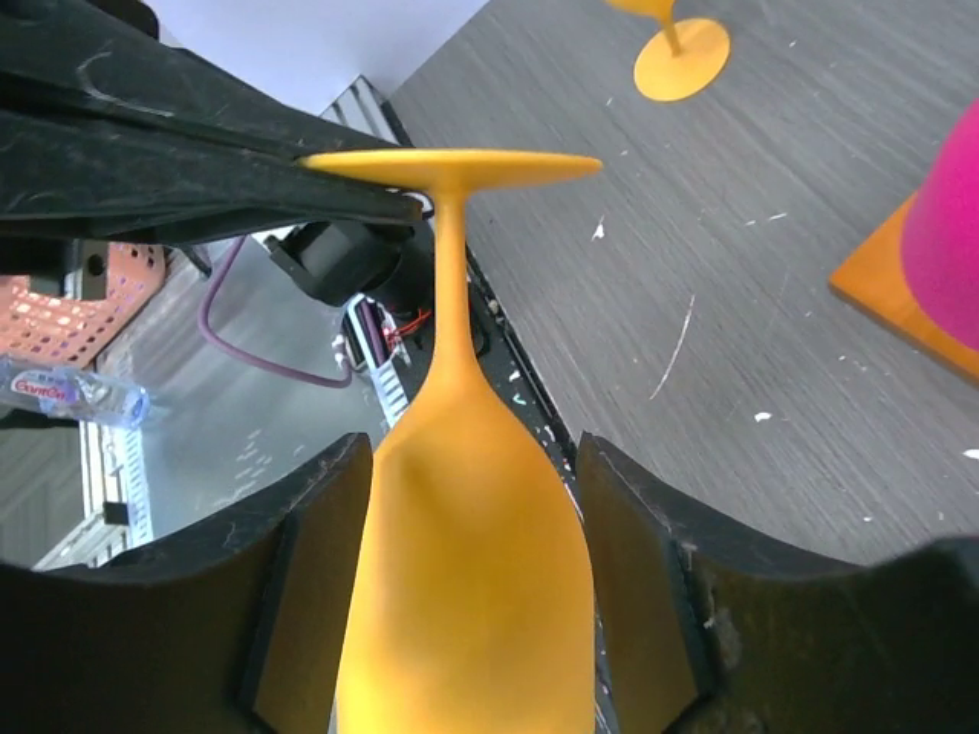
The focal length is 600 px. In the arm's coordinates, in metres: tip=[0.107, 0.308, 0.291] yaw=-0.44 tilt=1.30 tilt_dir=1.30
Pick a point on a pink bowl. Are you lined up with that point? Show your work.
Pink bowl: at (939, 240)
Where the gripper would land if it went straight down: (472, 445)
Gap right in the picture: about 0.117 m
Gap up in the picture: about 0.062 m
Picture right, in the arm's axes = (cos(yaw), sin(yaw)) = (cos(-0.44), sin(-0.44)) = (0.905, -0.426)
Picture up, in the arm's axes = (-sin(yaw), cos(yaw)) = (0.426, 0.905)
Move = gap right * picture right + gap up * picture up = 0.117 * (0.905, -0.426) + 0.062 * (0.426, 0.905) = (0.132, 0.006) m
New position = tip + move = (0.107, 0.308) + (0.132, 0.006) = (0.239, 0.314) m
Length of the move = sqrt(0.132^2 + 0.006^2) = 0.132 m
Lined up (within 0.02 m)? 0.132 >= 0.02, so no
